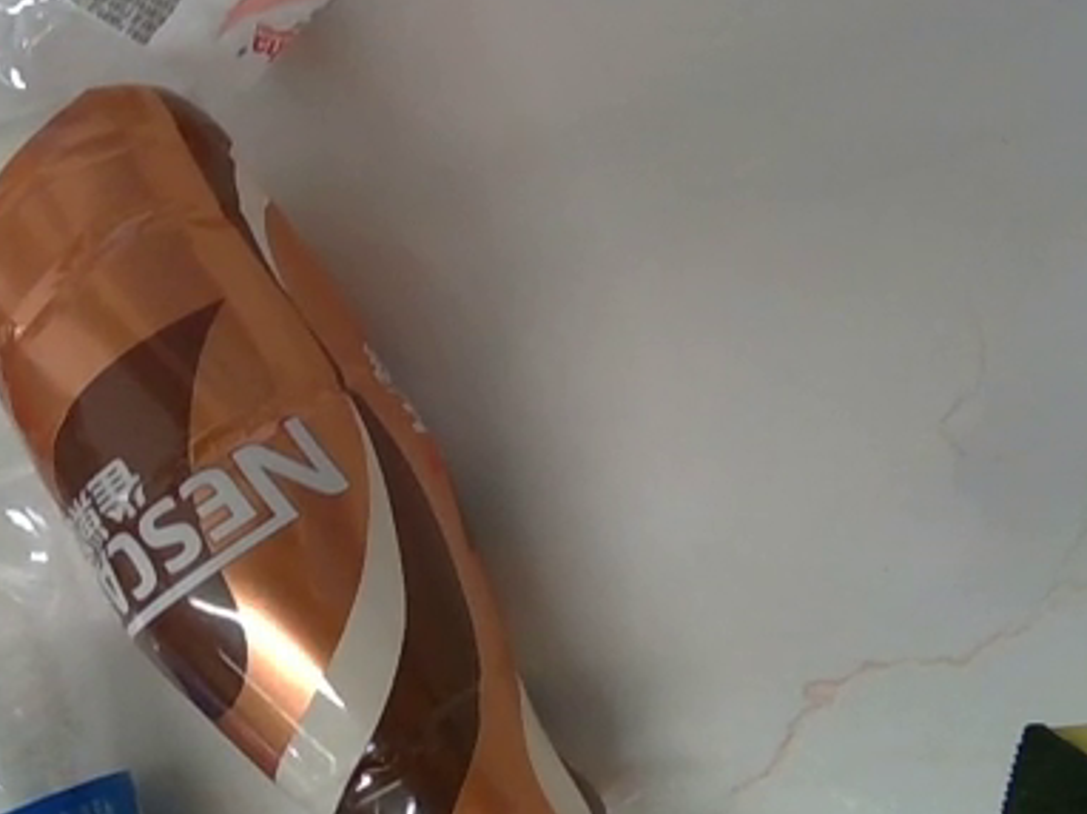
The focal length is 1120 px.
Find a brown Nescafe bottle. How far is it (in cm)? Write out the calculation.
Position in the image: (246, 479)
Endpoints: (180, 682), (463, 528)
Apparent span = √((463 − 180)² + (682 − 528)²) = 322 px
Real span ≈ 4.6 cm
Depth = focal length × real span / apparent span = 1120 × 4.6 / 322 = 16.0 cm
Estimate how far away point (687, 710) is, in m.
0.175
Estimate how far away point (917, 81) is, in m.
0.166
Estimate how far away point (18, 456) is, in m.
0.246
